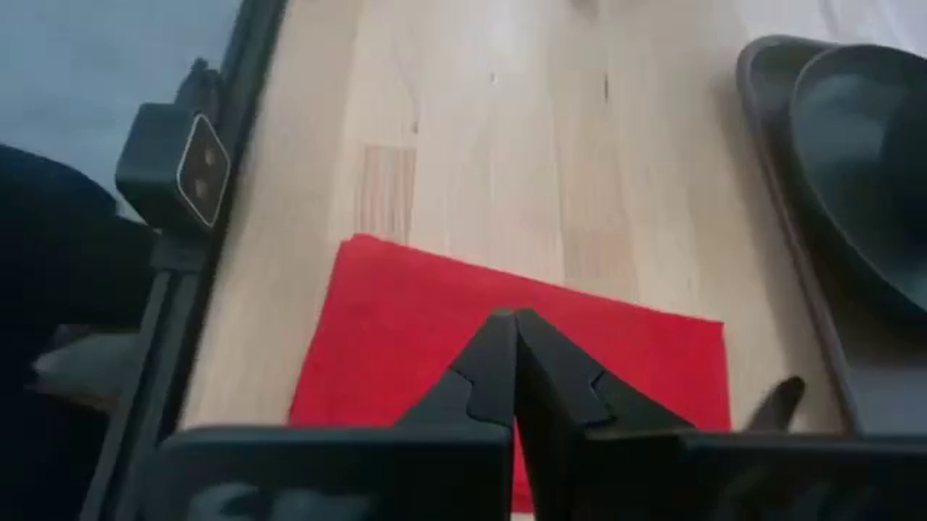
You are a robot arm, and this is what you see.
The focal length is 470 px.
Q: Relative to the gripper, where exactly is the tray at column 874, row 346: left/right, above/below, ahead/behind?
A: Right: 25.9 centimetres / down: 10.5 centimetres / forward: 16.9 centimetres.
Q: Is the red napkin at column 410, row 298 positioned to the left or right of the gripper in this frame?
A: Left.
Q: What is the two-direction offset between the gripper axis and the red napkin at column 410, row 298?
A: Left: 3.8 centimetres / down: 5.2 centimetres.
